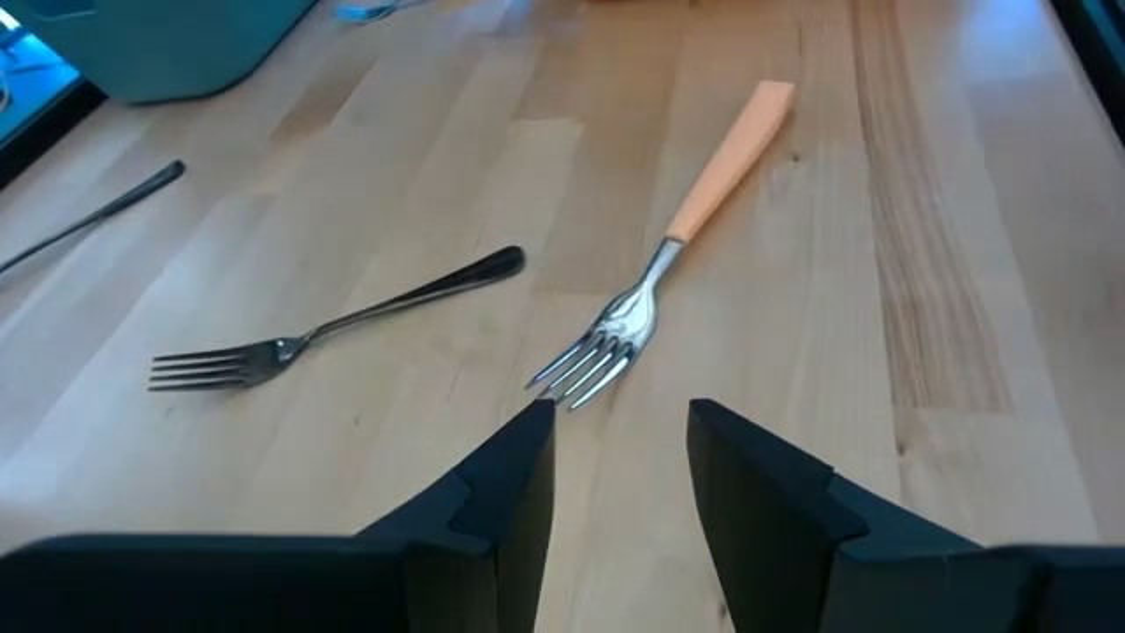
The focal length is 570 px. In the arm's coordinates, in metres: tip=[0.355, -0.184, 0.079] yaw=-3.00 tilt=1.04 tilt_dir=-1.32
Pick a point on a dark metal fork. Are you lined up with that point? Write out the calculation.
Dark metal fork: pixel (268, 361)
Where the gripper would land, going straight down: (651, 559)
Error right in the image ~ -0.168 m
Error up in the image ~ 0.098 m
Image right, in the arm's axes = (cos(yaw), sin(yaw)) = (cos(-3.00), sin(-3.00)) = (-0.990, -0.141)
Image up, in the arm's axes = (-sin(yaw), cos(yaw)) = (0.141, -0.990)
Move = error right * image right + error up * image up = -0.168 * (-0.990, -0.141) + 0.098 * (0.141, -0.990) = (0.180, -0.073) m
Goal = tip + move = (0.355, -0.184) + (0.180, -0.073) = (0.535, -0.257) m
Length of the move = sqrt(0.180**2 + (-0.073)**2) = 0.194 m
Lined up (within 0.02 m)? 0.194 >= 0.02, so no
